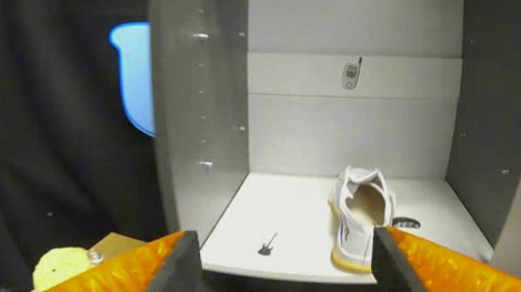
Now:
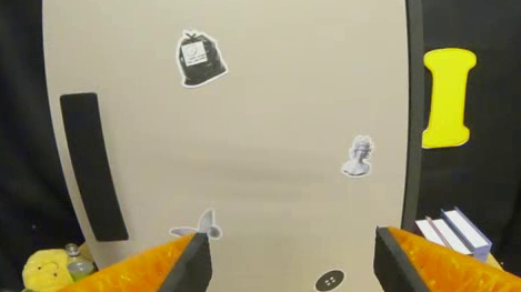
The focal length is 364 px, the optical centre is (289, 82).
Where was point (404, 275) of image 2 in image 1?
on the gripper
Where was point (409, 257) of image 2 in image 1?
on the gripper
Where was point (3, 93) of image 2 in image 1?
[27, 66]
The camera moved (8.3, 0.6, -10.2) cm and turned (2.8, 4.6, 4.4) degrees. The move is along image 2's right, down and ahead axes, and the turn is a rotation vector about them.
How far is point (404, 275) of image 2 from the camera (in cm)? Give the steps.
In image 1: it moves with the camera, so can't triangulate
Depth: about 10.3 cm
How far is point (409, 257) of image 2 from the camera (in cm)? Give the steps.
In image 1: it moves with the camera, so can't triangulate
Depth: about 11.5 cm
